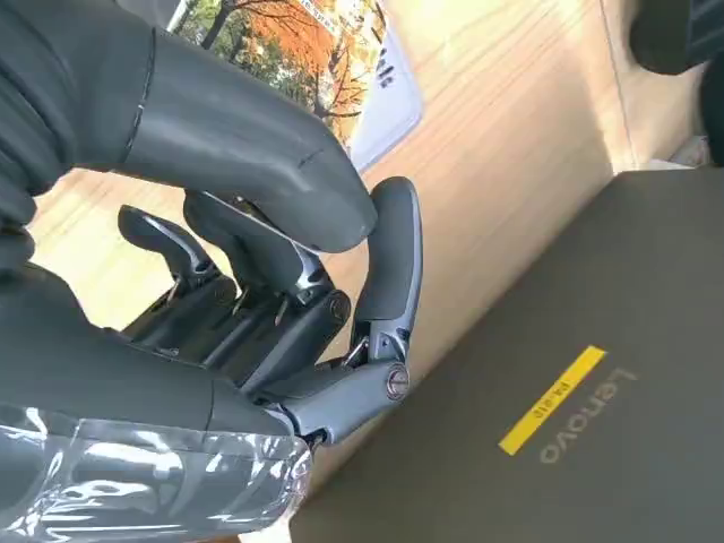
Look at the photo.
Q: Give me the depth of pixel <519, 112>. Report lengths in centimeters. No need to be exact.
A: around 32 cm
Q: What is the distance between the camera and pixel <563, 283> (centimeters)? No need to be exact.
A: around 33 cm
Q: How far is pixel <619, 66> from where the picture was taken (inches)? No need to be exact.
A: around 14 in
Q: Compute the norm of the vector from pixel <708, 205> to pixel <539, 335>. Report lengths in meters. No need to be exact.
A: around 0.12 m
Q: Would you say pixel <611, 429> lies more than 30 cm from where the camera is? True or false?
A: false
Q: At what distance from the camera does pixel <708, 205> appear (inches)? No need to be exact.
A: around 11 in
